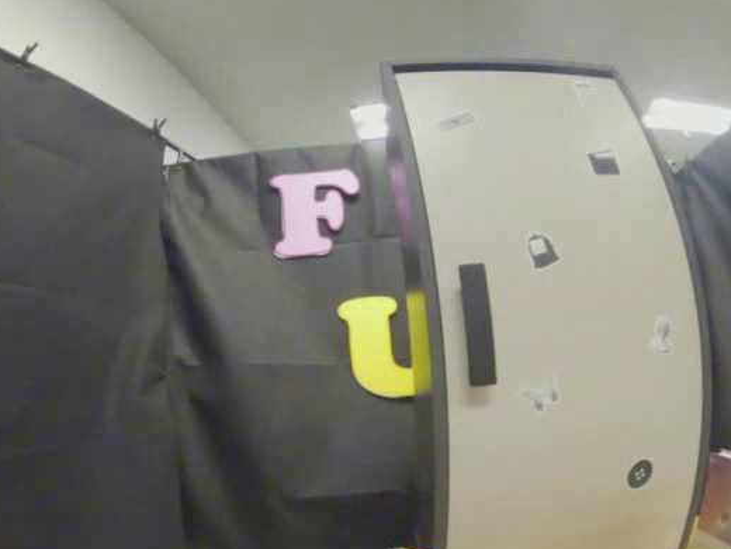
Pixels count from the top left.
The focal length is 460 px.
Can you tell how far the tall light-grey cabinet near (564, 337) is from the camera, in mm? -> Approx. 502 mm
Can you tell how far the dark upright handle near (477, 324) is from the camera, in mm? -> Approx. 495 mm
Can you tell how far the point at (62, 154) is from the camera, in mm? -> Approx. 915 mm
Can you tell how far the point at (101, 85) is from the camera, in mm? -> Approx. 1556 mm
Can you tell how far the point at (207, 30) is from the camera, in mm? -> Approx. 2131 mm
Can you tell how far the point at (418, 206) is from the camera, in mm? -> Approx. 557 mm
